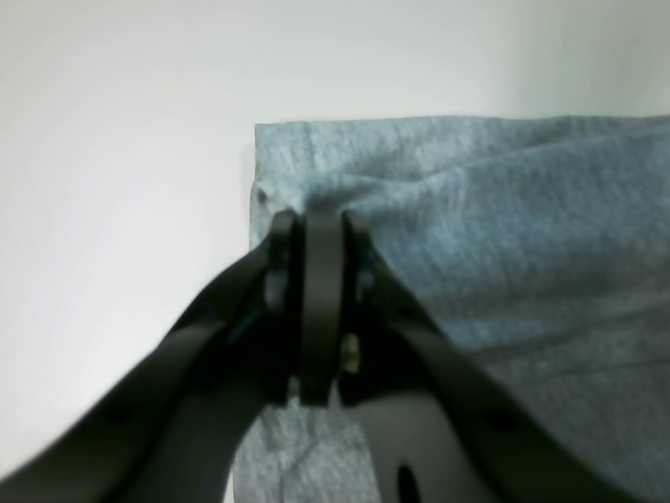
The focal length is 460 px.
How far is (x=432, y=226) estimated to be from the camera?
0.560 ft

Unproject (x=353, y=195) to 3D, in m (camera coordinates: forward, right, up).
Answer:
(0.174, 0.007, 0.021)

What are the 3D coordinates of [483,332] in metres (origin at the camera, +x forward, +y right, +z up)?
(0.169, 0.055, -0.030)

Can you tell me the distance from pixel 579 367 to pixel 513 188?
7.4 centimetres

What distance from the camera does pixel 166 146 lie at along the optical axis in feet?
0.632

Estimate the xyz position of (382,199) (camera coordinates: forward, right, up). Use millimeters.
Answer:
(170, 18, 19)

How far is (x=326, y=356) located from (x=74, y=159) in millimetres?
155

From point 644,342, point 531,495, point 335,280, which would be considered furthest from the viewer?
point 644,342

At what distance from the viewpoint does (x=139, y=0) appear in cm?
19.6

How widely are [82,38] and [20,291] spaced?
0.110 metres

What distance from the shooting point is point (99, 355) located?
18.2cm

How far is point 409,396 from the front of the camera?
0.251ft

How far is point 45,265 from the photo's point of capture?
184 millimetres

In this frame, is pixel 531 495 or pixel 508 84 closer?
pixel 531 495

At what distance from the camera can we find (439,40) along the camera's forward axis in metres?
0.208

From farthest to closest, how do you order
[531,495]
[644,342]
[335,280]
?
1. [644,342]
2. [335,280]
3. [531,495]

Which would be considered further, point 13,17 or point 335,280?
point 13,17

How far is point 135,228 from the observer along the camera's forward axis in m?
0.188

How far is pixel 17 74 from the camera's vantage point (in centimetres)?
18.9

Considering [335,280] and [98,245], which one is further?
[98,245]

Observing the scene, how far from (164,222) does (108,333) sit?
0.169 feet

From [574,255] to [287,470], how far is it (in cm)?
13.2
